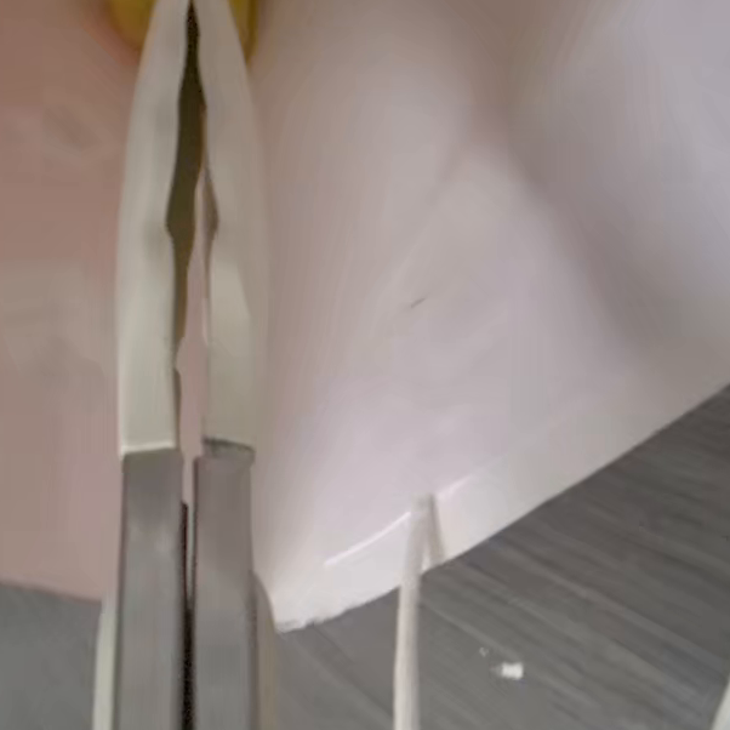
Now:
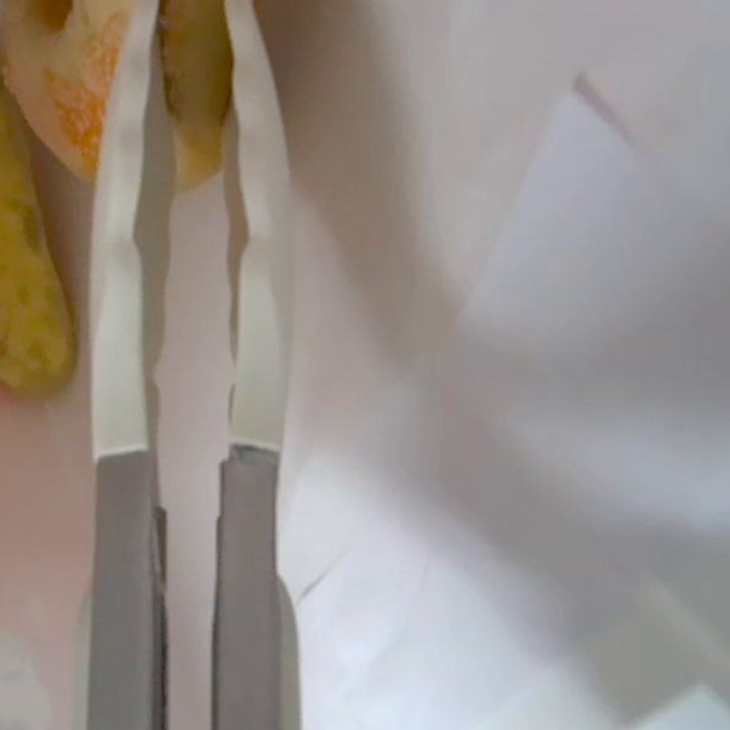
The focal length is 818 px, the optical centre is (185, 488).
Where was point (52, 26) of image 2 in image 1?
out of view
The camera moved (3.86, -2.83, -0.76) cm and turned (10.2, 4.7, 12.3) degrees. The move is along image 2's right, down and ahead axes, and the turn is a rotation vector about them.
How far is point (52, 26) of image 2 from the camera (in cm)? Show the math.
Same point in image 1: out of view, so can't triangulate
Estimated depth ≈ 15.6 cm
